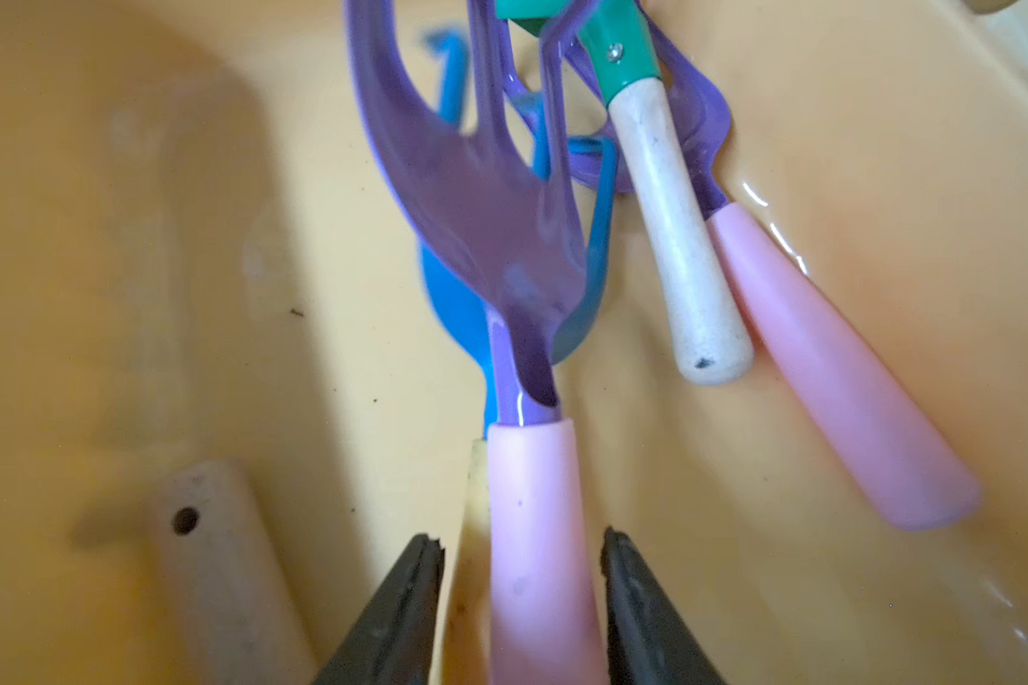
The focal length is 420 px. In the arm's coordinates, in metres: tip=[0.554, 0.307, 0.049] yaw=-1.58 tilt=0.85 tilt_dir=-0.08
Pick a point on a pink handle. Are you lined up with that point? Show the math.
Pink handle: at (921, 490)
Where the gripper would land if lowered straight down: (512, 555)
Gap right in the image ≈ 0.117 m
Gap up in the image ≈ 0.013 m
Image right, in the arm's axes = (cos(yaw), sin(yaw)) = (cos(-1.58), sin(-1.58)) = (-0.009, -1.000)
Image up, in the arm's axes = (-sin(yaw), cos(yaw)) = (1.000, -0.009)
Move = gap right · image right + gap up · image up = 0.117 · (-0.009, -1.000) + 0.013 · (1.000, -0.009) = (0.012, -0.117) m
Target = tip + move = (0.554, 0.307) + (0.012, -0.117) = (0.566, 0.190) m
Distance to move = √(0.012² + (-0.117)²) = 0.118 m
Lined up (within 0.02 m)? 0.118 ≥ 0.02, so no
